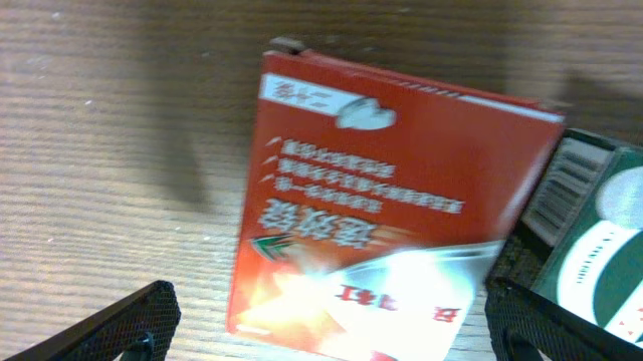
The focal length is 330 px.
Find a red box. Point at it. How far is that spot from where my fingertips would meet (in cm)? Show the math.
Where the fingertips would meet: at (320, 296), depth ≈ 9.5 cm
Red box: at (400, 158), depth ≈ 7.8 cm
Ahead = object depth - fingertip depth = 7.8 - 9.5 = -1.7 cm
Right of the fingertips ≈ 1.9 cm
Down from the fingertips ≈ -3.9 cm
Distance = √(ahead² + right² + down²) = √((-1.7)² + 1.9² + (-3.9)²) = 4.7 cm
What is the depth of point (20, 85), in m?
0.11
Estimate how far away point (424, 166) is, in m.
0.08
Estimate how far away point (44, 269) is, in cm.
13.7
